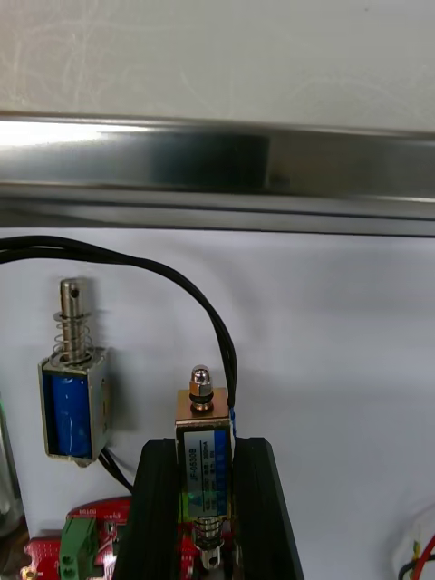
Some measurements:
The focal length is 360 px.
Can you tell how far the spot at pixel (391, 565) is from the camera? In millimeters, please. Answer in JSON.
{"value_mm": 141}
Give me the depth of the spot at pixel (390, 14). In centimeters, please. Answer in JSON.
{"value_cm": 8.0}
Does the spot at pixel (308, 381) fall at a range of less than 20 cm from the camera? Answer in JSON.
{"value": true}
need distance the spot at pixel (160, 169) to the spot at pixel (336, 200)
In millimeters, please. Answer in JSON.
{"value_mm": 32}
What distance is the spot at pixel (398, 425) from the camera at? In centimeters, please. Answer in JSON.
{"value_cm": 11.8}
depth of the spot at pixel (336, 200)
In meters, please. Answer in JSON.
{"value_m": 0.065}
